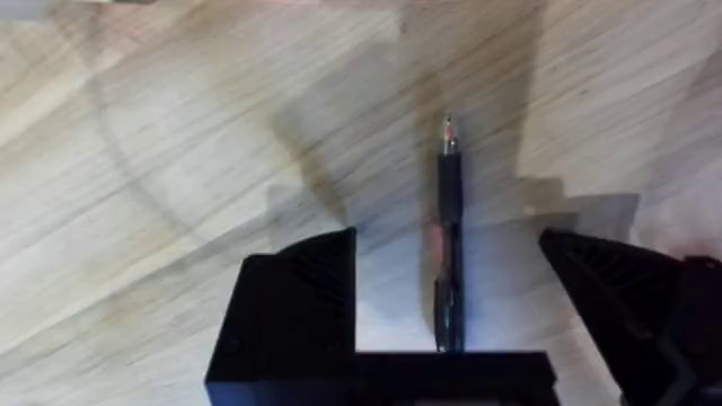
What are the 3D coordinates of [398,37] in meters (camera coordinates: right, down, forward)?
(0.017, -0.071, 0.171)

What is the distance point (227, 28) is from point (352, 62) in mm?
54

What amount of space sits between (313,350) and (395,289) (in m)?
0.105

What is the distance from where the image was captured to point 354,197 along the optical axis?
0.664ft

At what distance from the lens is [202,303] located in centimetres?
23.3

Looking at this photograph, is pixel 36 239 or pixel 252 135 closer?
pixel 252 135

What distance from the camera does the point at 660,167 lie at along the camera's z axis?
0.191 meters

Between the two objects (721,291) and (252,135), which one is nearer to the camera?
(721,291)

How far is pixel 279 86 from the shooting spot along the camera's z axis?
0.181 meters

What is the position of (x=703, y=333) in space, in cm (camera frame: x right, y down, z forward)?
(11.1, 4.1, 13.2)

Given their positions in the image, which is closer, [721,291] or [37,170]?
[721,291]

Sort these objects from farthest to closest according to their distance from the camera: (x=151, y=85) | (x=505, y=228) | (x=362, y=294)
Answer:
(x=362, y=294)
(x=505, y=228)
(x=151, y=85)

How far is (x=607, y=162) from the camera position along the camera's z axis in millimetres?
190

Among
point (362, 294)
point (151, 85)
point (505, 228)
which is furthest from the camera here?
point (362, 294)

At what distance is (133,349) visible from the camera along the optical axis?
0.249m

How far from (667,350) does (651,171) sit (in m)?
0.096

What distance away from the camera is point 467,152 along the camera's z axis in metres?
0.191

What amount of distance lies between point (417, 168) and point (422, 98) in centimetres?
3.3

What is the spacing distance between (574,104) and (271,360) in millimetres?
161

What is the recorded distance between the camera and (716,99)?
6.96 inches

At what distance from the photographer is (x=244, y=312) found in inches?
5.54

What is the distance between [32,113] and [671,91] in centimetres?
28.6

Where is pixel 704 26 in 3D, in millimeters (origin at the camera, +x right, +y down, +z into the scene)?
(139, -73, 165)
